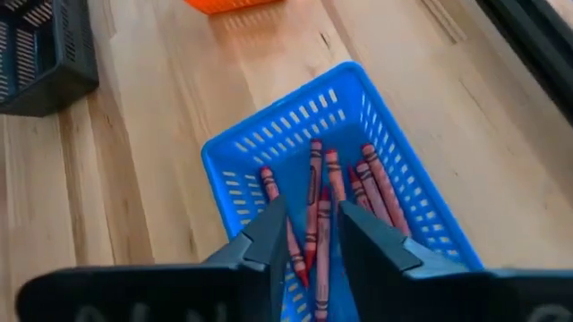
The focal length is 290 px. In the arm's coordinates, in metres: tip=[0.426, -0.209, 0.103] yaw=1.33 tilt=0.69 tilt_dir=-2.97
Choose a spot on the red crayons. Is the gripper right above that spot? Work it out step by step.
Red crayons: pixel (324, 215)
Spot straight below the gripper: (355, 223)
Error right in the image ≈ -0.020 m
Error up in the image ≈ 0.006 m
Image right, in the arm's axes = (cos(yaw), sin(yaw)) = (cos(1.33), sin(1.33)) = (0.238, 0.971)
Image up, in the arm's axes = (-sin(yaw), cos(yaw)) = (-0.971, 0.238)
Move = error right * image right + error up * image up = -0.020 * (0.238, 0.971) + 0.006 * (-0.971, 0.238) = (-0.011, -0.018) m
Goal = tip + move = (0.426, -0.209) + (-0.011, -0.018) = (0.415, -0.227) m
Distance to move = sqrt((-0.011)^2 + (-0.018)^2) = 0.021 m
Lined up (within 0.02 m)? 0.021 >= 0.02, so no
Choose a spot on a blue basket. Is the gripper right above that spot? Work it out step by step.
Blue basket: pixel (268, 134)
Spot straight below the gripper: (355, 223)
Error right in the image ≈ -0.050 m
Error up in the image ≈ 0.059 m
Image right, in the arm's axes = (cos(yaw), sin(yaw)) = (cos(1.33), sin(1.33)) = (0.238, 0.971)
Image up, in the arm's axes = (-sin(yaw), cos(yaw)) = (-0.971, 0.238)
Move = error right * image right + error up * image up = -0.050 * (0.238, 0.971) + 0.059 * (-0.971, 0.238) = (-0.069, -0.035) m
Goal = tip + move = (0.426, -0.209) + (-0.069, -0.035) = (0.357, -0.244) m
Distance to move = sqrt((-0.069)^2 + (-0.035)^2) = 0.077 m
Lined up (within 0.02 m)? 0.077 >= 0.02, so no
